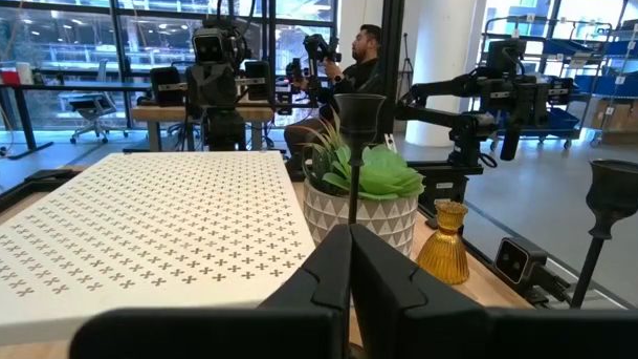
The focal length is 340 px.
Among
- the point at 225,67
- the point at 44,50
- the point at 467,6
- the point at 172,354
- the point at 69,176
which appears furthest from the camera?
the point at 44,50

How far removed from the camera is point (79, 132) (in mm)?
4267

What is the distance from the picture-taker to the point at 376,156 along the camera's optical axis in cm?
38.1

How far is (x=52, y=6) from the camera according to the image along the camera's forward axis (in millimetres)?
3662

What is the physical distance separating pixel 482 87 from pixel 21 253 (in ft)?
2.832

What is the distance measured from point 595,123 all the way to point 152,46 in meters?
5.801

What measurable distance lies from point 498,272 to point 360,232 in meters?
0.439

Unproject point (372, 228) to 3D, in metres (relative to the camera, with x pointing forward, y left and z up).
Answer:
(0.355, -0.056, -0.051)

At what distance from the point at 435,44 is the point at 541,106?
10.099ft

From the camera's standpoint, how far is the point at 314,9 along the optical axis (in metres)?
3.901

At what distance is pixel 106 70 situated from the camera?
3920 mm

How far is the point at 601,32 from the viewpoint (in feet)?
13.612

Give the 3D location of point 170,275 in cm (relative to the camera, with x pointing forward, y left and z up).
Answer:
(19.9, 8.8, -5.7)

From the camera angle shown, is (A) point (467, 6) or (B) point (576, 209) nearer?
(B) point (576, 209)

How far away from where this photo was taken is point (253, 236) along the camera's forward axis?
0.246m

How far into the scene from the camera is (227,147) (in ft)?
2.392

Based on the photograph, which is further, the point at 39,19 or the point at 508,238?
the point at 39,19

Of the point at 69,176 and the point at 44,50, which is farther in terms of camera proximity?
the point at 44,50

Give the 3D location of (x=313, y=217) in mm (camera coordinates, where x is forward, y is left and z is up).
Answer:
(388, 6, -44)

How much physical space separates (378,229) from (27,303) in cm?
28.2

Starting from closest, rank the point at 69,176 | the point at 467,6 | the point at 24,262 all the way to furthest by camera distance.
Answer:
the point at 24,262 → the point at 69,176 → the point at 467,6

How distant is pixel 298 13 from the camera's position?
12.780ft

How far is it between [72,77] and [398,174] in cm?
474.7
